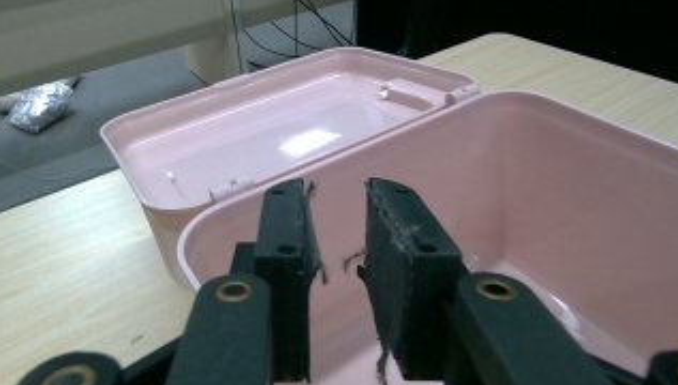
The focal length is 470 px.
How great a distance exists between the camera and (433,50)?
1.476m

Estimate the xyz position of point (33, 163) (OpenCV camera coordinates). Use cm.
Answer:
(-109.2, -10.3, 155.9)

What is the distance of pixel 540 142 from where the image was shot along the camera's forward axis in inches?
10.78

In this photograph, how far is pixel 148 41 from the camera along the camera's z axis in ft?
4.714

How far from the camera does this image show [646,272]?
0.829ft

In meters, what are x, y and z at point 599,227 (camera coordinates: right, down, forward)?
(0.141, 0.019, 0.265)

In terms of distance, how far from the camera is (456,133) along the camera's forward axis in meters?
0.270

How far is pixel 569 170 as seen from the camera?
266 mm

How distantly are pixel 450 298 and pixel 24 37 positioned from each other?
1534mm

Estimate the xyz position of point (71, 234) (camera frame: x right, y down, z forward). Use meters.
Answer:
(-0.222, 0.035, 0.367)

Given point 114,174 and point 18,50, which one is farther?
point 18,50

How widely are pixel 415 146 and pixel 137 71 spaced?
2204 mm

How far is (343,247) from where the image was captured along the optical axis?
0.852 ft

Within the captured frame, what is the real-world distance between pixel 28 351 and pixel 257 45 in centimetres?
175.5

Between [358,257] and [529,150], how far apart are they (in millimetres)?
118

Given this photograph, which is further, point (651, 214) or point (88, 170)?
point (88, 170)

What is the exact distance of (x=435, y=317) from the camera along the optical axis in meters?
0.080

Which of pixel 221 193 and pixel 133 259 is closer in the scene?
pixel 221 193

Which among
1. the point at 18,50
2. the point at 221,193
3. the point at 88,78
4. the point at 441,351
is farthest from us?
the point at 88,78

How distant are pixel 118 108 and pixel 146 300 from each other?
1.792m

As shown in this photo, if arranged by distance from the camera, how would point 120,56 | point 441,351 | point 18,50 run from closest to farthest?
point 441,351, point 18,50, point 120,56

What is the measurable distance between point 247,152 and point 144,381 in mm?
257

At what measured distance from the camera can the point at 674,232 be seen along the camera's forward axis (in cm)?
23.4
